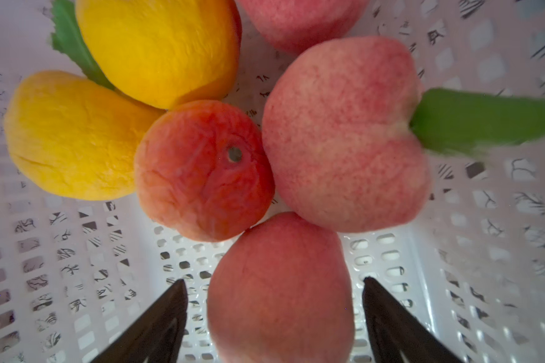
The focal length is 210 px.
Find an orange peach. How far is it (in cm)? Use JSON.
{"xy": [280, 316], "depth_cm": 7.9}
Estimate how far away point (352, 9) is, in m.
0.09
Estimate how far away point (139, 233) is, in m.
0.17
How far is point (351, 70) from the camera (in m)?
0.07
